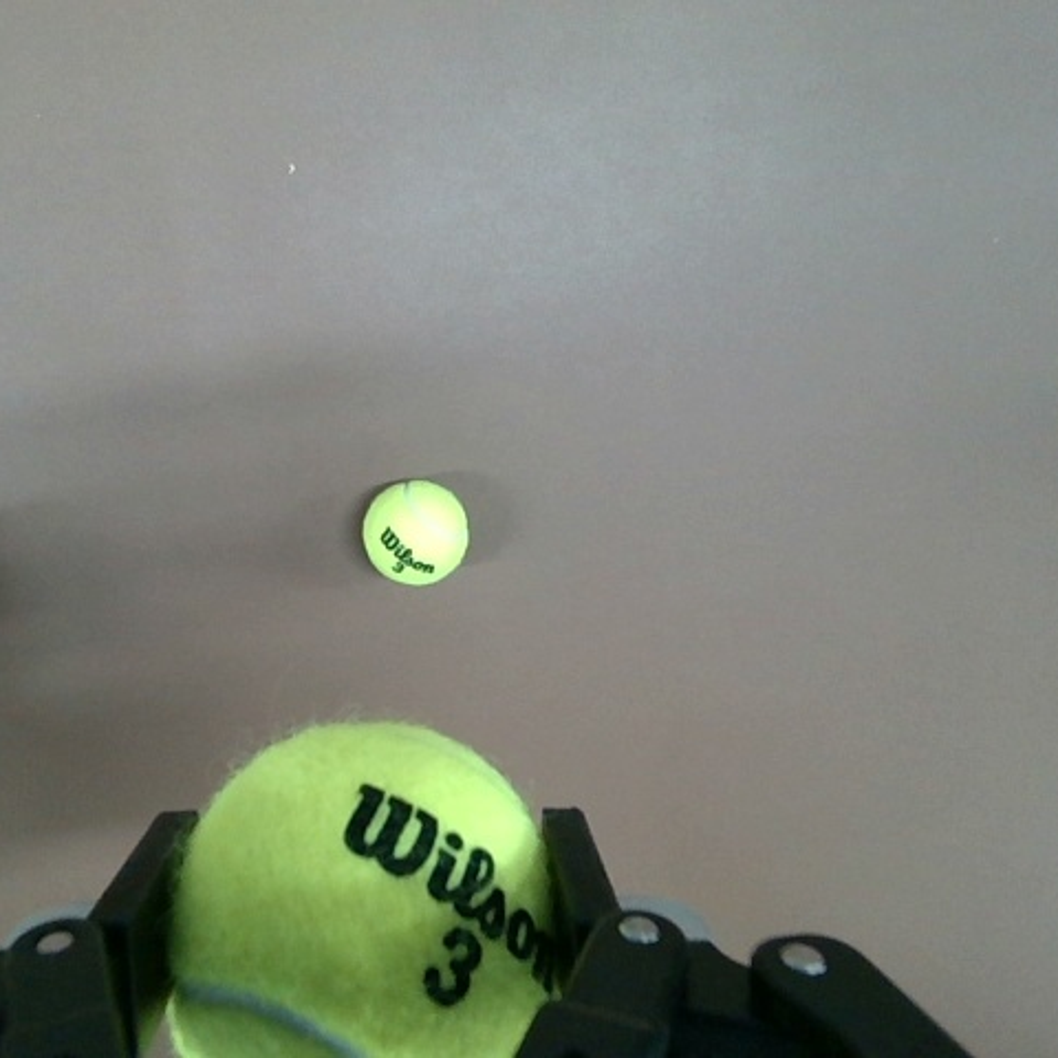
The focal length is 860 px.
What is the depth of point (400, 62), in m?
0.509
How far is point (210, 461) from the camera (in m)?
0.569
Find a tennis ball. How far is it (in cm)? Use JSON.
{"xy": [364, 902], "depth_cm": 11.5}
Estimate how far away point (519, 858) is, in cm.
12.7
